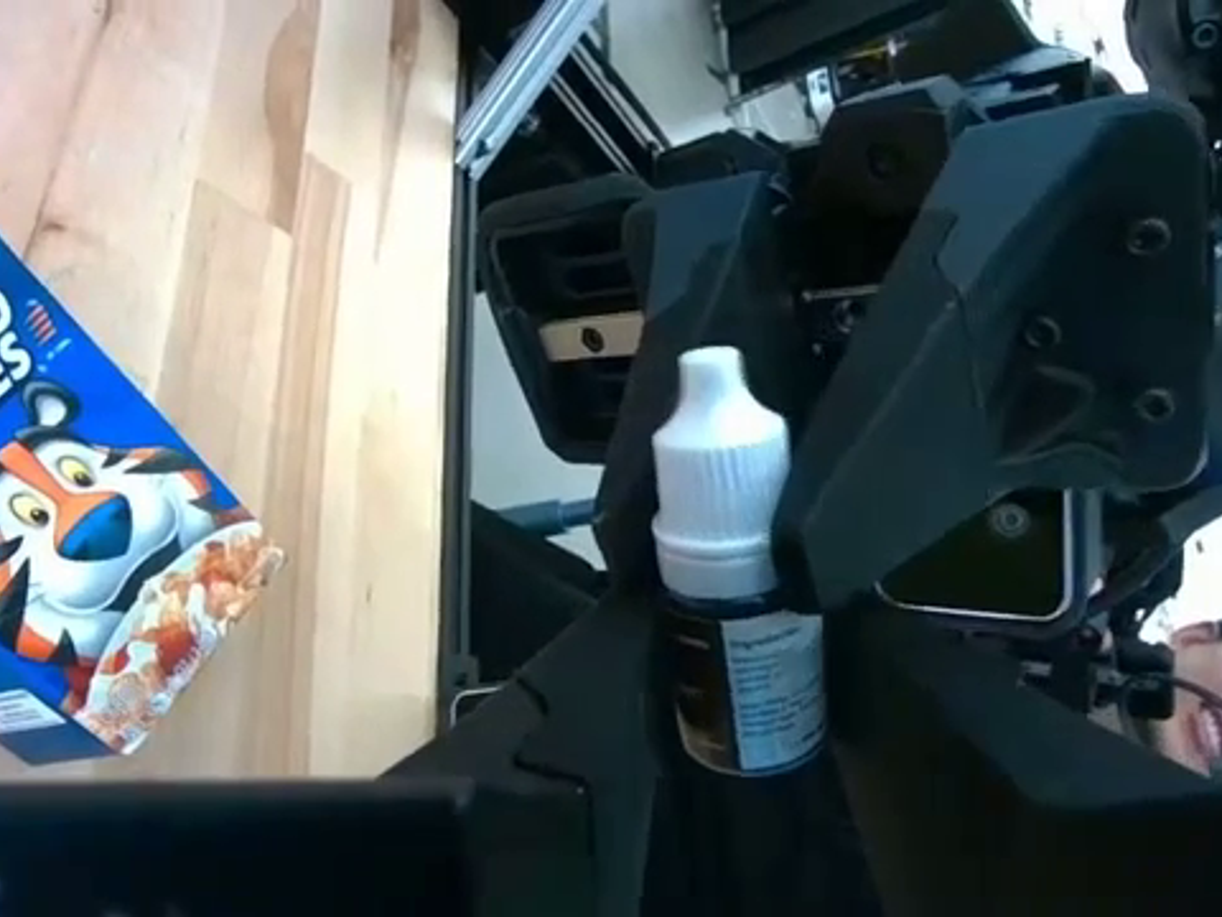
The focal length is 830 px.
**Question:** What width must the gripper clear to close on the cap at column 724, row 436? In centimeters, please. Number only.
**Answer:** 1.4

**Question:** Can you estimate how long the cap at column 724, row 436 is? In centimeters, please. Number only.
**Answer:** 2.6

